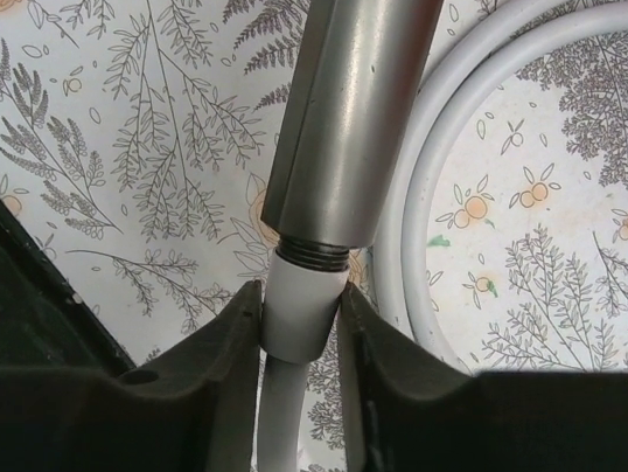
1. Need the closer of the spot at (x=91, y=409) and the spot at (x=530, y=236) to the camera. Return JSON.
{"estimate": "spot at (x=91, y=409)"}
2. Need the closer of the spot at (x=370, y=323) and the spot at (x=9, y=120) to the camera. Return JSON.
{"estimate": "spot at (x=370, y=323)"}
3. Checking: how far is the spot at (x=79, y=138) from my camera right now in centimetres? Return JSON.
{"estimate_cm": 21.8}
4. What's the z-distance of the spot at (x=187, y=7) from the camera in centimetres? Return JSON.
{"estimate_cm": 21.4}
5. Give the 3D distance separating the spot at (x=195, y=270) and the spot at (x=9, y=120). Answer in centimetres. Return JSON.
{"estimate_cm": 11.3}
